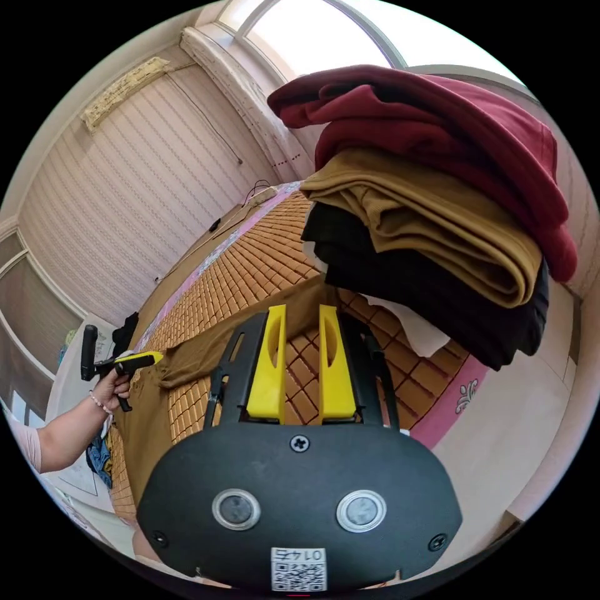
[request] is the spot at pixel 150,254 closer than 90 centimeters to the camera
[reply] No
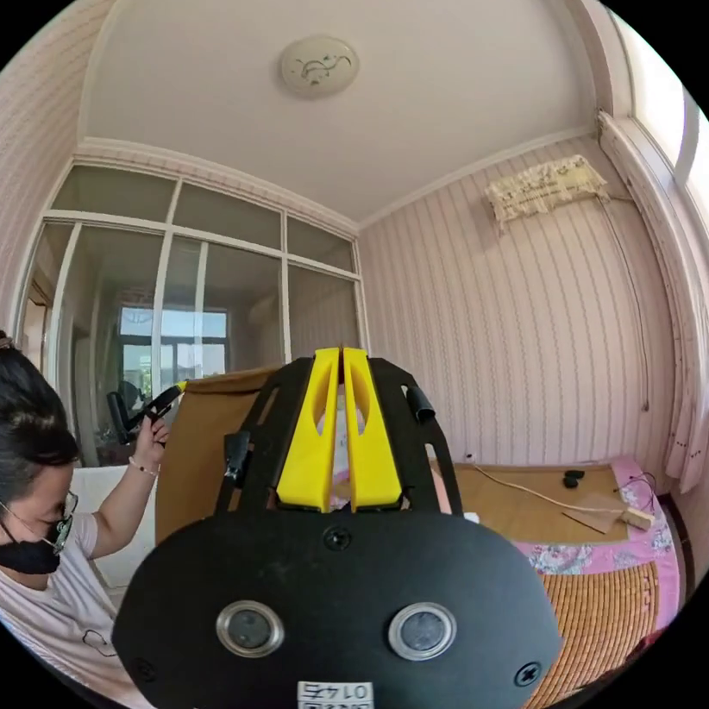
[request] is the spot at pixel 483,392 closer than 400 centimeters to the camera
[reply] Yes
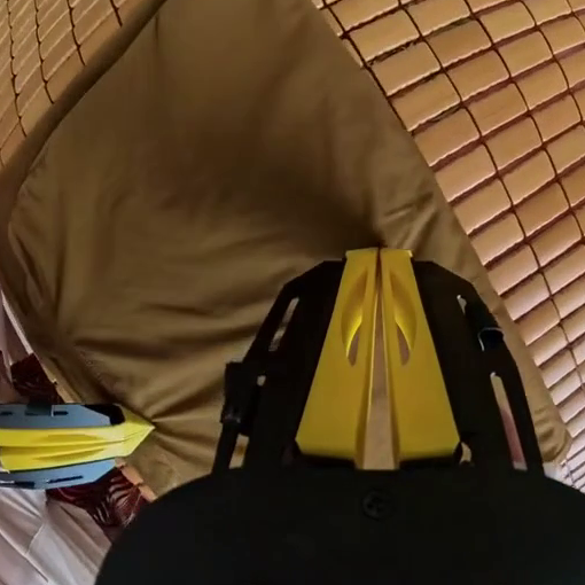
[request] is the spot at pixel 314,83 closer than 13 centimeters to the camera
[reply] No
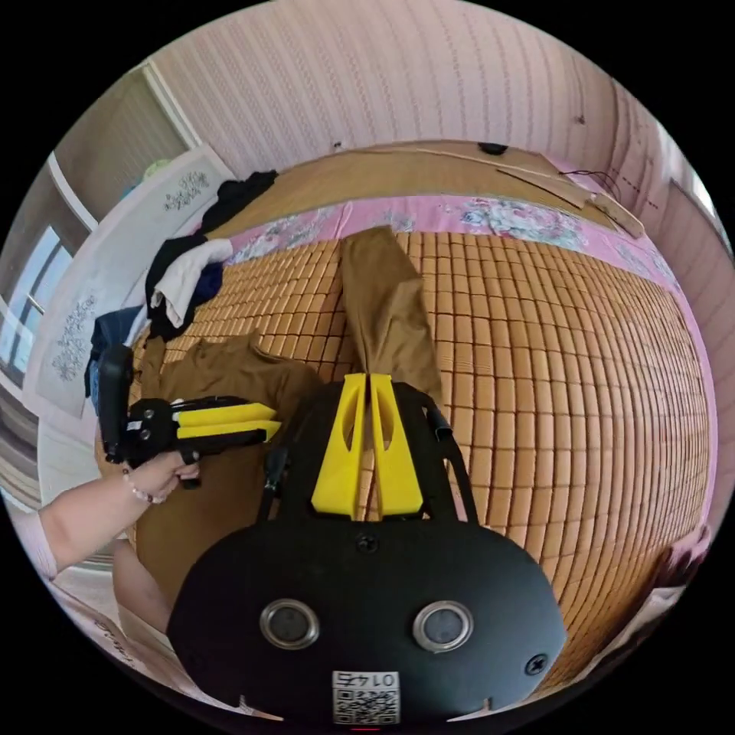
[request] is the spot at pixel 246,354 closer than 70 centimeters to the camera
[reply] Yes
